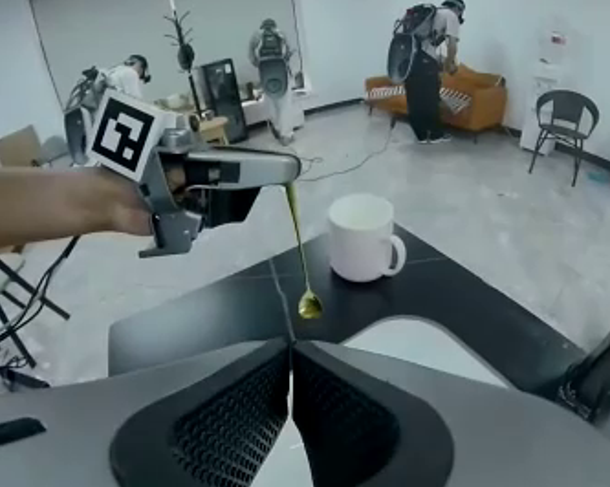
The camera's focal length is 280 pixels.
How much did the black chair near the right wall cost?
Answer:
Can't tell from the photo
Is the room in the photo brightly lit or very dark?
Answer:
Brightly lit
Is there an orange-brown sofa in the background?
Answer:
Yes, there is an orange-brown sofa at the back of the room.
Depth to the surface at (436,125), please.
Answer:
2494 millimetres
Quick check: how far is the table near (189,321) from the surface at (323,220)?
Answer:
1476 millimetres
